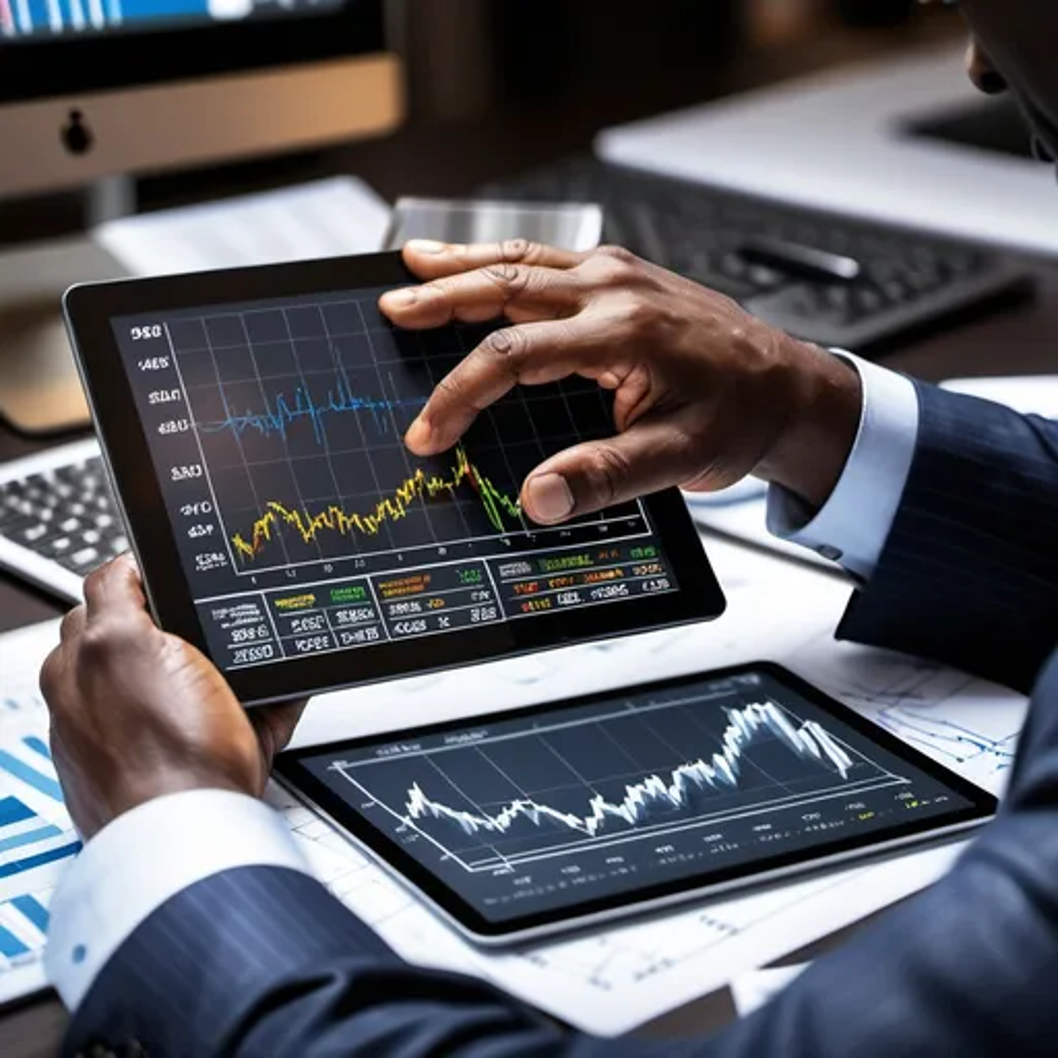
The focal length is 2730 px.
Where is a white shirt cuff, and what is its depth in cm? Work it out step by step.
Location: (153, 873)
Edges: (46, 949), (261, 802)
Size in the image = sqrt((261 - 46)**2 + (949 - 802)**2) = 260 px
Physical size ~ 8.3 cm
Depth = focal length * physical size / size in the image = 2730 * 8.3 / 260 = 87.2 cm
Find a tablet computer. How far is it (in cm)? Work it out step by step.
Location: (631, 800)
Edges: (284, 782), (978, 788)
Size in the image = sqrt((978 - 284)**2 + (788 - 782)**2) = 694 px
Physical size ~ 24.4 cm
Depth = focal length * physical size / size in the image = 2730 * 24.4 / 694 = 96.0 cm
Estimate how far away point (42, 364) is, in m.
1.335
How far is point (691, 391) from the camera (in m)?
1.064
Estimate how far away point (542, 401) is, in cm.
104.9
